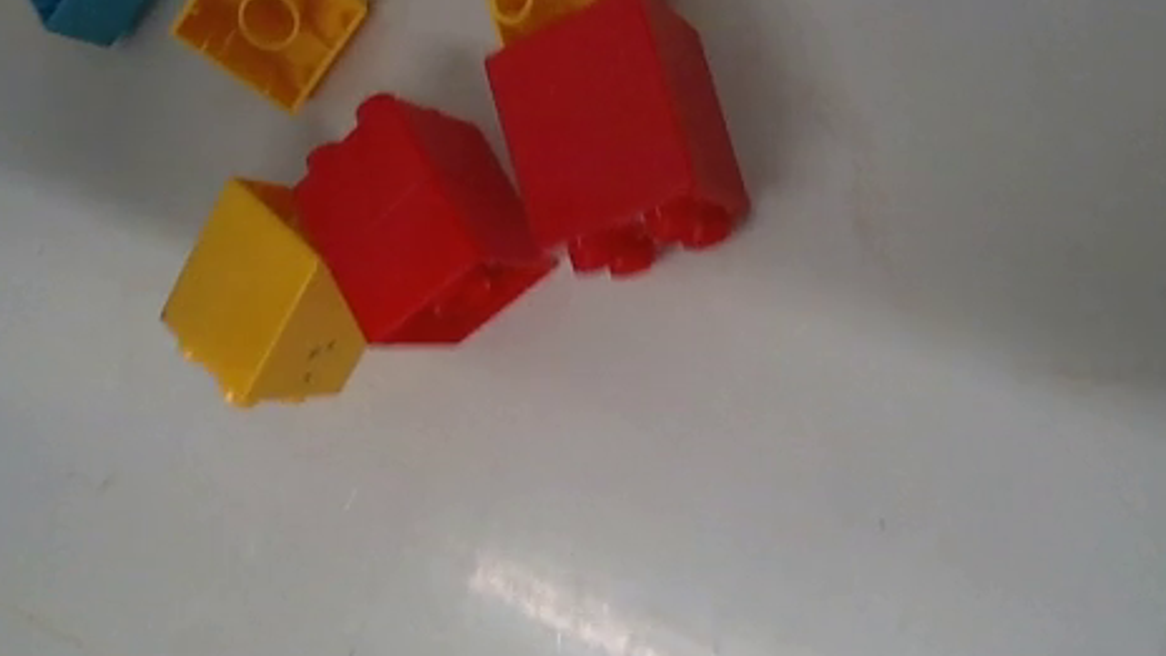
(1) Which side of the red lego seen at x=629, y=172 needs a block so the yellow lego seen at x=277, y=8 can't slide sideways into it, left or right, from the camera's view?
Solution: Left
(2) Suppose a caption reads 'the red lego seen at x=629, y=172 appears on the right side of the yellow lego seen at x=277, y=8'. Is the caption in error?
Solution: No
